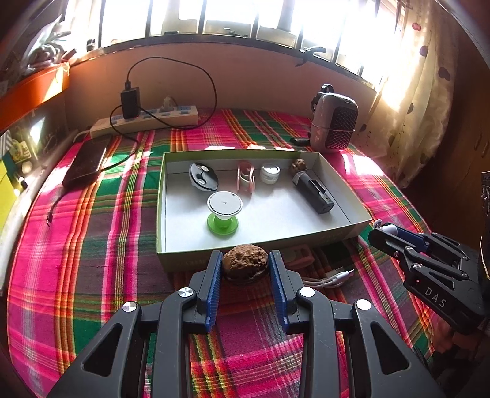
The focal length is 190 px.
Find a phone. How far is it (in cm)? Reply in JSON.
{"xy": [84, 170], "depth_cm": 21.1}
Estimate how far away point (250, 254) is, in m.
0.108
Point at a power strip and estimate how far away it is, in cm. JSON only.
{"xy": [182, 115], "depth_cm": 35.1}
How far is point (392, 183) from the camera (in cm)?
36.1
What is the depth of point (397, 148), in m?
0.567
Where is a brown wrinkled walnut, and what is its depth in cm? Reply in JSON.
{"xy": [245, 263], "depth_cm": 10.4}
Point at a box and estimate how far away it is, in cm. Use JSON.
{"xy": [276, 217], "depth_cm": 22.2}
